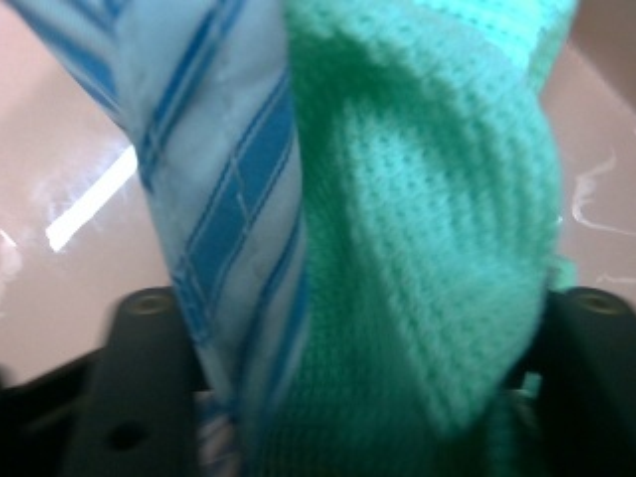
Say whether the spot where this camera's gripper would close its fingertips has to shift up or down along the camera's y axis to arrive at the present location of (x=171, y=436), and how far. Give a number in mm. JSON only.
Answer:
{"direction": "down", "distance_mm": 22}

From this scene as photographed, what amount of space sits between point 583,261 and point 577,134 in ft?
0.109

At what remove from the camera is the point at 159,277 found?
0.112 metres

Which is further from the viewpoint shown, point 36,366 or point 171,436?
point 36,366

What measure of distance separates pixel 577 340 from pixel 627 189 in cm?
6.7

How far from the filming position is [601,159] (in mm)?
110

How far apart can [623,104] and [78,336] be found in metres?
0.157

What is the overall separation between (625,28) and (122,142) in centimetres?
12.7

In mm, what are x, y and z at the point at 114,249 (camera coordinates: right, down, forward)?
(-55, 3, 115)

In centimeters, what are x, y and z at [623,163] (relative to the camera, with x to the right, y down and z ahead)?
(7.9, -1.9, 11.0)

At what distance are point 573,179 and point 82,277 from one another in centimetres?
13.3

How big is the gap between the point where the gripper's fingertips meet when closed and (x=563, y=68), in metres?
0.069

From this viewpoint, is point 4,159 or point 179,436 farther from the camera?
point 4,159

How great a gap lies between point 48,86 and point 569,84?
0.134 meters

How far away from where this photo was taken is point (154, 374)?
6.0 centimetres

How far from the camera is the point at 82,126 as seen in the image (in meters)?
0.112

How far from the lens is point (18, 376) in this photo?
119 millimetres

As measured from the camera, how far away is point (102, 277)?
11.6 centimetres

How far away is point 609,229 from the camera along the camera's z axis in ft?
0.368

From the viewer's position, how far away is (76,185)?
0.373ft

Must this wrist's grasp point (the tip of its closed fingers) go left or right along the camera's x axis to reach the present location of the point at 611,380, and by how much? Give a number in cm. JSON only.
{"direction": "right", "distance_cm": 3.0}

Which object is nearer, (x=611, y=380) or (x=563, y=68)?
(x=611, y=380)

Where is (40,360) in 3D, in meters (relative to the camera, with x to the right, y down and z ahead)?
(-0.077, 0.034, 0.119)

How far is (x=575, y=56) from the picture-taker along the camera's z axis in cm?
10.9

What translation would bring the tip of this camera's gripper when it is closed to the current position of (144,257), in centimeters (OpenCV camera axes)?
(-5.7, 0.3, 0.4)
